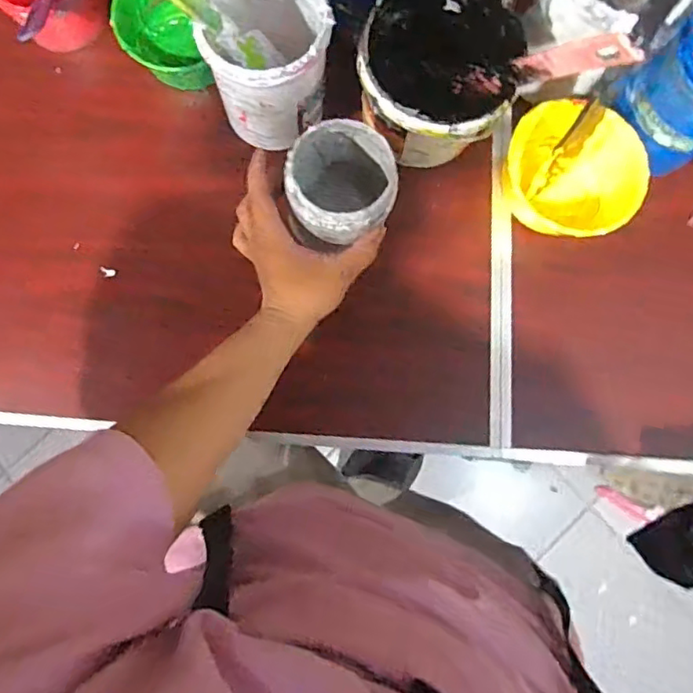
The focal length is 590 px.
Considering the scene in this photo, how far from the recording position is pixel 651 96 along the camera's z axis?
1.524 ft

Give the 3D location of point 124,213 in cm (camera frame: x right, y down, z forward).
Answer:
(-20.8, -12.6, 52.6)

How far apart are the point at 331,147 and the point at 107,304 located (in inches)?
9.82

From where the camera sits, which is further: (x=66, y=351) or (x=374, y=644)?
(x=66, y=351)

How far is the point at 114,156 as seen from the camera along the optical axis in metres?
0.532

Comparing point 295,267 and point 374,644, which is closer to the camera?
point 374,644

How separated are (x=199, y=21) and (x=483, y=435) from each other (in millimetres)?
400

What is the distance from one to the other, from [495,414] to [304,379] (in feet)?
0.548

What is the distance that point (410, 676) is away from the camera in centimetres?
31.8

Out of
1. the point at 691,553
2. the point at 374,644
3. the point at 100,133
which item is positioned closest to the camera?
the point at 374,644

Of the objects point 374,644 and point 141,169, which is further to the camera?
point 141,169

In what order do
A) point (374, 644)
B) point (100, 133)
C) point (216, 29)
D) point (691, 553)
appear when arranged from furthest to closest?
point (100, 133) > point (691, 553) > point (216, 29) > point (374, 644)

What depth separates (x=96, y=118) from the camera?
20.94 inches

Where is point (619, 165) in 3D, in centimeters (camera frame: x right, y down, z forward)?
(23.6, -16.1, 50.8)

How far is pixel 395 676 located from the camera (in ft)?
1.035

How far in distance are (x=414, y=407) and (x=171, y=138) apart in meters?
0.341

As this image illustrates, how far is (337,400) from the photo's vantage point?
543 mm

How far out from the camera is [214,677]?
0.257 meters

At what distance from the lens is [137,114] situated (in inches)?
21.28

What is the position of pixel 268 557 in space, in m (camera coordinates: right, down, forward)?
(-0.052, 0.131, 0.412)

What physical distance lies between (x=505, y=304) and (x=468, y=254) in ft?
0.177

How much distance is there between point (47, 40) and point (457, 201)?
42.0 cm

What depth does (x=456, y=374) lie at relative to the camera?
0.542 m
